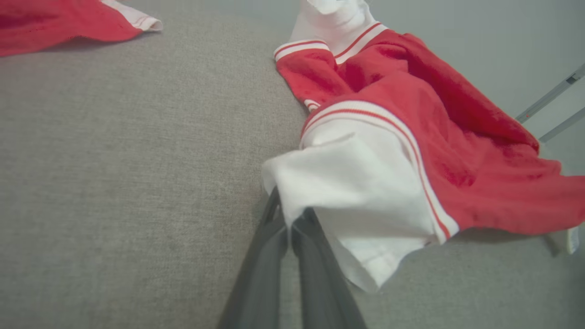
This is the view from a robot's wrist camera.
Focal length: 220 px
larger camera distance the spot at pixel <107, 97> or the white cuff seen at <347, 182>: spot at pixel <107, 97>
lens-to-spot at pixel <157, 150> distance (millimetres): 130
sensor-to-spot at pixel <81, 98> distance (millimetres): 133
